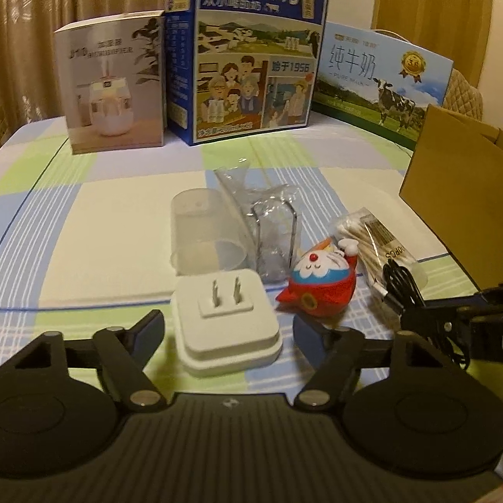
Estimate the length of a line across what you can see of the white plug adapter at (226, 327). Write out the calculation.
True size ≈ 6.4 cm
Edges: (219, 271), (233, 371)
Size in pixels = √((233 − 219)² + (371 − 271)²) = 101 px
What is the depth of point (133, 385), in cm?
6.4
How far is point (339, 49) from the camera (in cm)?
43.3
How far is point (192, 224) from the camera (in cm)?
26.2
